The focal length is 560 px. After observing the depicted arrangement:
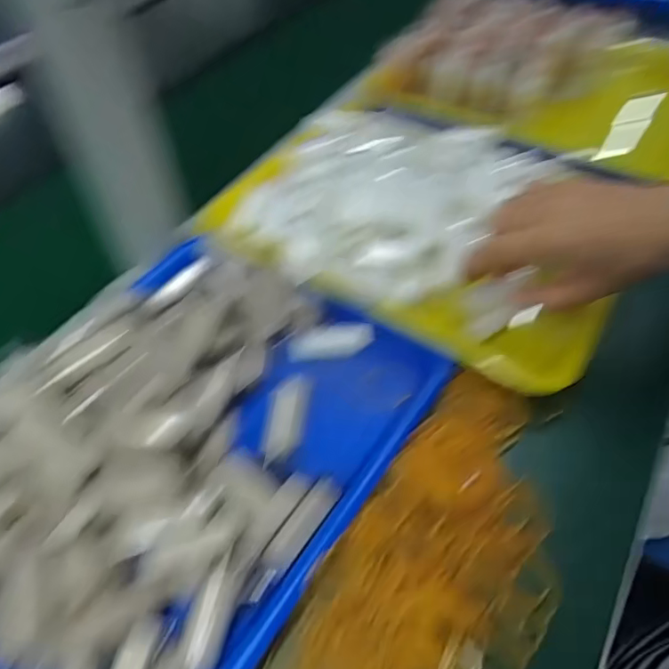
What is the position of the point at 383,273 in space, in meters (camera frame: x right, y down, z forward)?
(0.039, -0.048, 0.448)

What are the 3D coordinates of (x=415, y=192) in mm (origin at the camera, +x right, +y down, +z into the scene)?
(70, -122, 486)

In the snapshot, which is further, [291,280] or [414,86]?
[414,86]

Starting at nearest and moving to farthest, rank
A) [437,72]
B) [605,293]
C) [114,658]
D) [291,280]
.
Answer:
[114,658], [605,293], [291,280], [437,72]

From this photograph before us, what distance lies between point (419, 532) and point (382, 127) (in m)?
0.378

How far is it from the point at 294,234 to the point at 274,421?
16.5 centimetres

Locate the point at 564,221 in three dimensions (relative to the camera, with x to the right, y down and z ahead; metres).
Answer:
(0.155, -0.076, 0.381)

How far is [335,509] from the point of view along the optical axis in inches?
13.40

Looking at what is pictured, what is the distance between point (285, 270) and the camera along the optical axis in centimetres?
44.5

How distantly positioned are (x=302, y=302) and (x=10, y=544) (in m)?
0.240

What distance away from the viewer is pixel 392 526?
1.090 feet

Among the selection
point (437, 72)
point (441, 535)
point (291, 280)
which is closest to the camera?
point (441, 535)

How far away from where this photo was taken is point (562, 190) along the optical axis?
402mm

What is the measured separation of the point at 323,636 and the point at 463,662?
0.076m

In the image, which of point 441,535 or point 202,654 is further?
point 441,535

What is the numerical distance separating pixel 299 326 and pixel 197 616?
202 millimetres

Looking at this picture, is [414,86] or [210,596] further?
[414,86]

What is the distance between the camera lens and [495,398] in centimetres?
40.0

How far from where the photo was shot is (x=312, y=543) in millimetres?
330

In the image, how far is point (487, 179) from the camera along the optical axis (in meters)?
0.494

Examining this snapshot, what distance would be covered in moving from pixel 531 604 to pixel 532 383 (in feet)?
0.454

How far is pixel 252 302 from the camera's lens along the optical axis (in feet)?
1.408

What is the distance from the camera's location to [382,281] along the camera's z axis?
444 mm
